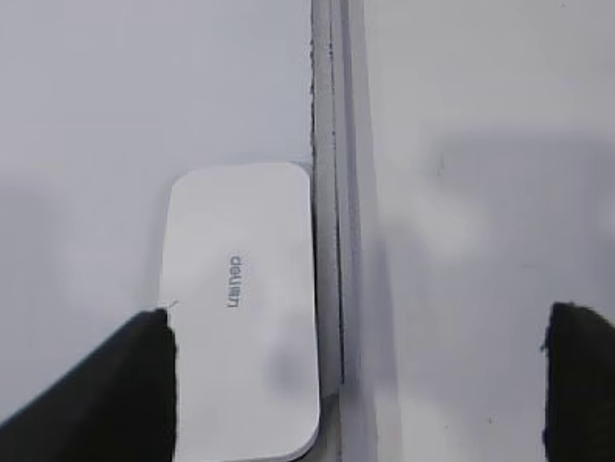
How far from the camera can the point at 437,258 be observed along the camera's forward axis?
0.35 meters

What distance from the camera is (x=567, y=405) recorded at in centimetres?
10.8

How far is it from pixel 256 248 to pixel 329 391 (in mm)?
63

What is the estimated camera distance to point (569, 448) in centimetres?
10.8

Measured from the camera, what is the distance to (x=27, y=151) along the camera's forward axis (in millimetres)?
394

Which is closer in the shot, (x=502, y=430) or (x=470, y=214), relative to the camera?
(x=502, y=430)

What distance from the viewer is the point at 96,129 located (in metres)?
0.40

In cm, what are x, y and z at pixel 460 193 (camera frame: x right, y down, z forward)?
(7.5, -1.8, 36.5)

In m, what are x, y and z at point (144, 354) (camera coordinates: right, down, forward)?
(-0.022, 0.016, 0.105)

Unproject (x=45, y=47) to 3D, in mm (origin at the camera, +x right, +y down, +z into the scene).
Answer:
(-146, -103, 435)

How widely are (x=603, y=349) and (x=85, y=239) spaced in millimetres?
298

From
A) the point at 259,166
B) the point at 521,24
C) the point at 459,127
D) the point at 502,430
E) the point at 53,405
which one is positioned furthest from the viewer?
the point at 521,24

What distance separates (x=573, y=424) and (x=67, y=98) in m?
0.36

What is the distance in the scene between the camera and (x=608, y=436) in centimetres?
9.4

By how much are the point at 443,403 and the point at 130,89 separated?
23.3 centimetres

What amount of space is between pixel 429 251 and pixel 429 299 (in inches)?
0.97

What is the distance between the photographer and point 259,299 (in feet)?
0.96

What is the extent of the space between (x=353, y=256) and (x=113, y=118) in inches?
6.00

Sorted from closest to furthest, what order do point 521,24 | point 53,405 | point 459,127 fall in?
point 53,405, point 459,127, point 521,24

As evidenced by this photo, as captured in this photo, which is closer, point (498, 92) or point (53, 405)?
point (53, 405)

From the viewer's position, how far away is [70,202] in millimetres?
373

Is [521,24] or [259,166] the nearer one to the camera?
[259,166]

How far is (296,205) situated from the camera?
1.052ft
